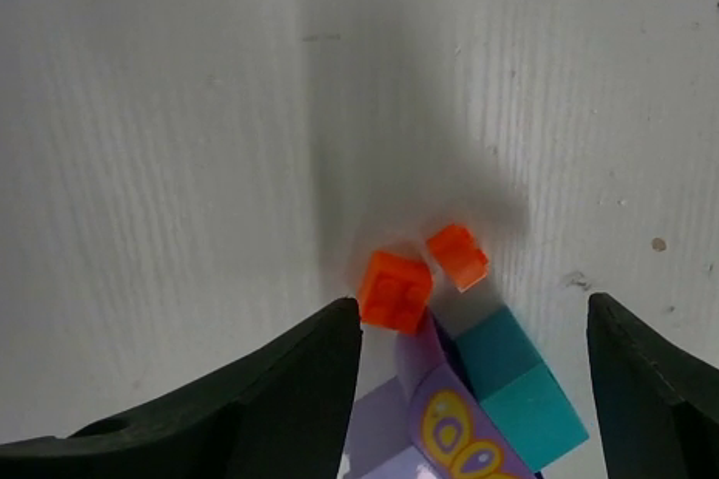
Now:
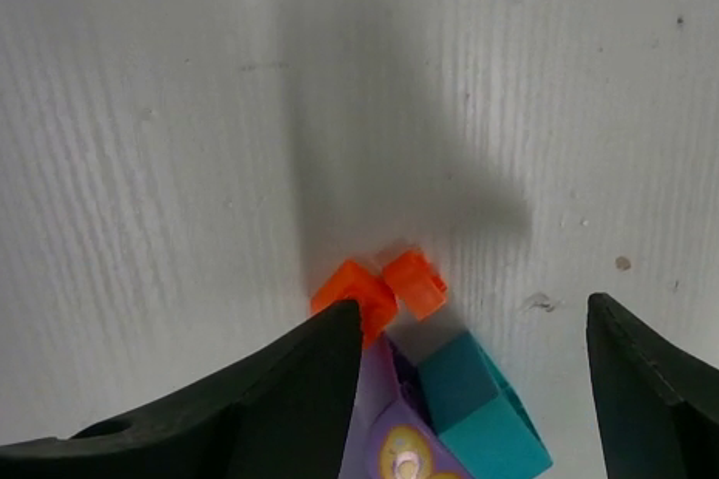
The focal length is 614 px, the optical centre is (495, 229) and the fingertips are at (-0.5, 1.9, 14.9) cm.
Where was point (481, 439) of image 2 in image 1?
[518, 410]
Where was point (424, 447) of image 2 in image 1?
[465, 413]
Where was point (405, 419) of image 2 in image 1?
[448, 385]
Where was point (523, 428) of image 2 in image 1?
[558, 402]
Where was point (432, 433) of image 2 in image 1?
[473, 399]
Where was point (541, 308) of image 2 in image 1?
[578, 286]
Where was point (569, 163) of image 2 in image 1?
[609, 142]
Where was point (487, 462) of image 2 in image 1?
[525, 433]
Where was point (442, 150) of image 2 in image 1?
[487, 126]
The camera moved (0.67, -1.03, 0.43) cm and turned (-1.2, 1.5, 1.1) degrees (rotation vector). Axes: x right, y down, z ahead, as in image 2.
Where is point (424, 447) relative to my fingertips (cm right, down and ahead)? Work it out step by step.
Match in image 1: (465, 413)
Lens distortion: small
With the camera's turn undone = (465, 413) rotated by (1.2, -1.5, -1.1) degrees = (452, 400)
Parallax in y = 400 - 447 = -47 px
Pixels from centre = 400 - 229 = 171 px
Depth = (focal length × move down - pixels from centre × move ahead) / parallax = (614 × (-1.03) - 171 × 0.43) / (-47) = (-632.42 - 73.53) / (-47) = -705.95 / (-47) = 15.0 cm
Right of the camera = (x - centre x) × depth / focal length = (424 - 495) × 15.0 / 614 = -1.7 cm
Down from the camera = (y - centre y) × depth / focal length = (447 - 229) × 15.0 / 614 = 5.3 cm
Offset = (right, down, depth) - fingertips = (-1.7, 5.3, 15.0) - (-0.5, 1.9, 14.9) = (-1.2, 3.4, 0.1) cm
Between the fingers? no
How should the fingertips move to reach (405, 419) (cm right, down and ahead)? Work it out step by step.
Match in image 1: (448, 385)
Lens distortion: small
With the camera's turn undone = (448, 385) rotated by (1.2, -1.5, -1.1) degrees = (435, 373)
Parallax in y = 373 - 419 = -46 px
Pixels from centre = 373 - 229 = 144 px
Depth = (focal length × move down - pixels from centre × move ahead) / parallax = (614 × (-1.03) - 144 × 0.43) / (-46) = (-632.42 - 61.92) / (-46) = -694.34 / (-46) = 15.1 cm
Right of the camera = (x - centre x) × depth / focal length = (405 - 495) × 15.1 / 614 = -2.2 cm
Down from the camera = (y - centre y) × depth / focal length = (419 - 229) × 15.1 / 614 = 4.7 cm
Offset = (right, down, depth) - fingertips = (-2.2, 4.7, 15.1) - (-0.5, 1.9, 14.9) = (-1.7, 2.8, 0.2) cm
Between the fingers? no
